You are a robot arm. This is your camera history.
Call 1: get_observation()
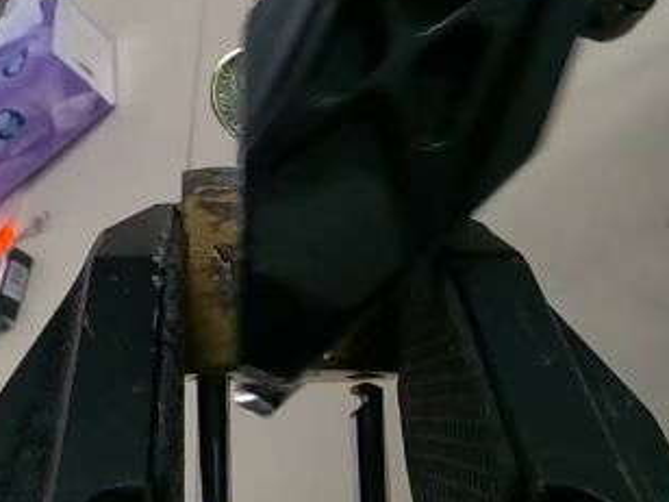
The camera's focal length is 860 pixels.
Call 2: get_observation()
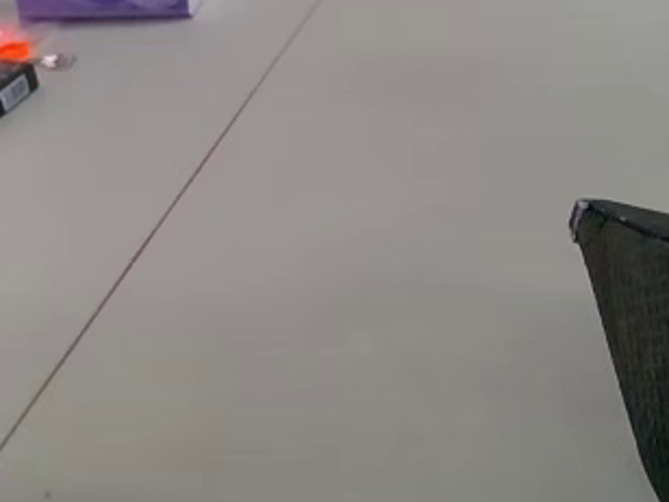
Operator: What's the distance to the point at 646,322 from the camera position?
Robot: 9.2 cm
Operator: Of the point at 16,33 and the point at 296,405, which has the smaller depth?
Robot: the point at 296,405
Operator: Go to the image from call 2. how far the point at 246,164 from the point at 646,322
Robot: 30.3 cm
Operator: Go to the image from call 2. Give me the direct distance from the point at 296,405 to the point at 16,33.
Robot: 33.6 cm
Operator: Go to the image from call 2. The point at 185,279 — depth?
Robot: 32.1 cm
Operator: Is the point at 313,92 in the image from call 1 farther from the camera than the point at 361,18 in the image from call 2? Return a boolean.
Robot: false
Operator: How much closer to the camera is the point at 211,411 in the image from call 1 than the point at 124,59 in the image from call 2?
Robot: 38.9 cm
